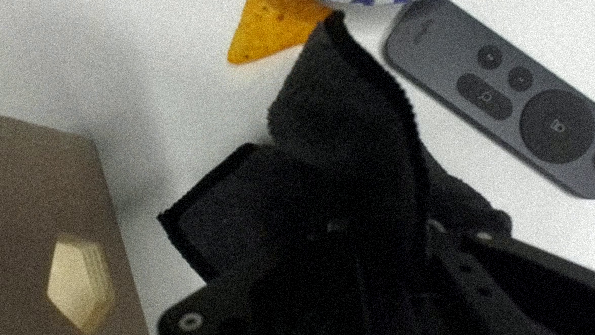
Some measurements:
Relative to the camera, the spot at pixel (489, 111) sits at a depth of 7.7 in.
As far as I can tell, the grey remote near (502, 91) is 7.7 in from the camera.
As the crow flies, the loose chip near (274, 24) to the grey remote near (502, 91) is 5.0 in.
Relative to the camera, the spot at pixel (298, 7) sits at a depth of 7.9 in.
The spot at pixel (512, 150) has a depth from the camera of 7.7 in.
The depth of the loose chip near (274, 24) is 7.9 in.
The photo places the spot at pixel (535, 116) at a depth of 7.7 in.
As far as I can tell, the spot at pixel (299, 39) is 7.9 in from the camera.
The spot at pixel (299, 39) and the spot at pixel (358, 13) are 1.4 in apart.
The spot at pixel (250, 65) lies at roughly 7.9 in from the camera.
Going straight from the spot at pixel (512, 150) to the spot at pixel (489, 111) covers 0.9 in.
